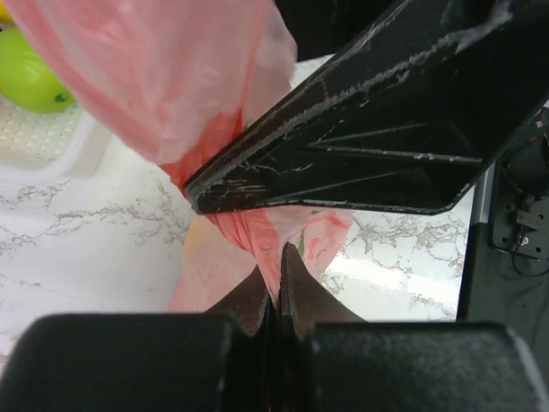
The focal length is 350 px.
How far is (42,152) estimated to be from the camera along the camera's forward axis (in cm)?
39.6

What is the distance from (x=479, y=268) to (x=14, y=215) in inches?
20.19

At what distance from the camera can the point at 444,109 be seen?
0.277 feet

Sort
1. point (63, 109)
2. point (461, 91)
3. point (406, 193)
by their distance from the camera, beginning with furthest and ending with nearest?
point (63, 109)
point (406, 193)
point (461, 91)

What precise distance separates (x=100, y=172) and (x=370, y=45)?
38.8cm

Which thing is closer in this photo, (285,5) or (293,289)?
(293,289)

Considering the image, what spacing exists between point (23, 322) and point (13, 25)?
1.104ft

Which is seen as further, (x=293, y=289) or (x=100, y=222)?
(x=100, y=222)

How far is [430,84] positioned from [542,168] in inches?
14.88

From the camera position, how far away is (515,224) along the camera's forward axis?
0.394 m

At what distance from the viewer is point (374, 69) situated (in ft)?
0.238

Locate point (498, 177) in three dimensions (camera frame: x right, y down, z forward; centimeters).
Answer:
(26.7, -3.4, 40.8)

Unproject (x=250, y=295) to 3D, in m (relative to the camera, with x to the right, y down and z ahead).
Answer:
(-0.006, 0.023, 0.091)

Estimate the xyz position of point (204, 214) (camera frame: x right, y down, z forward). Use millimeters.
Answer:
(-20, 2, 104)

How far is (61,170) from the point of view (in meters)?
0.289

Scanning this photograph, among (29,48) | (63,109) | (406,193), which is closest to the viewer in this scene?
(406,193)

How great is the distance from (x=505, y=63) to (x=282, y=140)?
0.166 ft

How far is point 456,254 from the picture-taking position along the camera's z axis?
39.2 centimetres

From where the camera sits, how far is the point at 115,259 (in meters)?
0.373

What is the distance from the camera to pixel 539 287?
0.383 metres

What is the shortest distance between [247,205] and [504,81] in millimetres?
70

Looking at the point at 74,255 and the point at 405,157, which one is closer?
the point at 405,157

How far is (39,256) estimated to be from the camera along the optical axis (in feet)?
1.214
